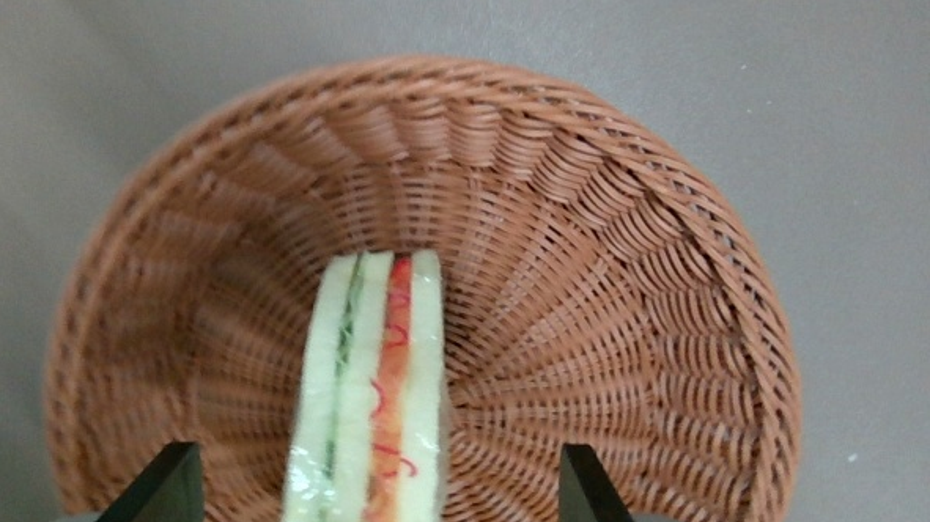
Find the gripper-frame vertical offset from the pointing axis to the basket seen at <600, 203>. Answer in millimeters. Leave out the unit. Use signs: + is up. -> 60
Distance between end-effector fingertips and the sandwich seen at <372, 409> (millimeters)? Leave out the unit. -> 48
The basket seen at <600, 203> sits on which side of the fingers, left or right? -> right
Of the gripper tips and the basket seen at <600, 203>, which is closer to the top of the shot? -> the basket seen at <600, 203>
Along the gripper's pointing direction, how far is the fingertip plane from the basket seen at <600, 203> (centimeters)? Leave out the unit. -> 9.3
